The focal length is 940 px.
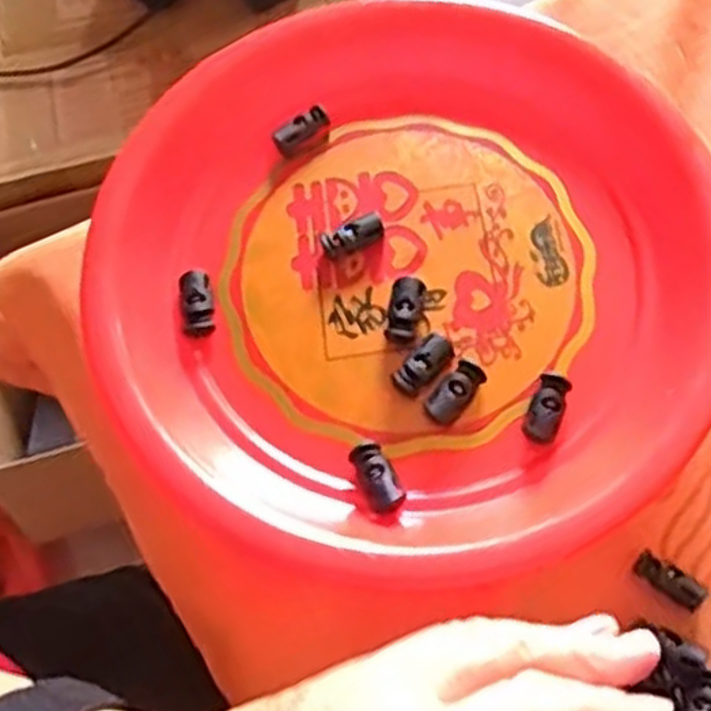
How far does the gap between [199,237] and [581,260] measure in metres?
0.165

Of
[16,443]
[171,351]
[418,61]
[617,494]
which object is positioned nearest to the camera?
[617,494]

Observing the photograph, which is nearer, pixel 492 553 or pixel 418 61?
pixel 492 553

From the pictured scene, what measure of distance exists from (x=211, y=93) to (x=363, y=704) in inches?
10.68

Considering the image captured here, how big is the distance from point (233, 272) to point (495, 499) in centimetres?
14.7

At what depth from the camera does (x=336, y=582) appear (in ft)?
1.103

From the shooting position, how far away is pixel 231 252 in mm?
409

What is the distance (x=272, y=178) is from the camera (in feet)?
1.379

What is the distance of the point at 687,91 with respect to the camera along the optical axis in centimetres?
43.5

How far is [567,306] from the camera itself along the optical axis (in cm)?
38.6

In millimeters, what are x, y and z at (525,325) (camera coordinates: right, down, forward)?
(70, -12, 383)

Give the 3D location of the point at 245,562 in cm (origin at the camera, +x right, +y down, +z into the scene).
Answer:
(-3.9, 7.4, 34.3)

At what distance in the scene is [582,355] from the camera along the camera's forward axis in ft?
1.238

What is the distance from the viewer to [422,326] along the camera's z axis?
383 mm

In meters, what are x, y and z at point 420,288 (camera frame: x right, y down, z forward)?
(0.027, -0.028, 0.386)

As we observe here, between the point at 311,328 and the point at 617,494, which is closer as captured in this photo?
the point at 617,494

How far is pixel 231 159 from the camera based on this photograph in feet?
1.378

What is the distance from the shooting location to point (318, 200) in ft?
1.352

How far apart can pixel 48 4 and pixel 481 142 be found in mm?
617

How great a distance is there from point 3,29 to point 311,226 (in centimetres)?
61.0

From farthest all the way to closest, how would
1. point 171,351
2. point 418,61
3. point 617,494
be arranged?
1. point 418,61
2. point 171,351
3. point 617,494

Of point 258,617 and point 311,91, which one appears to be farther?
point 311,91

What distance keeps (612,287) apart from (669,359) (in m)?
0.043
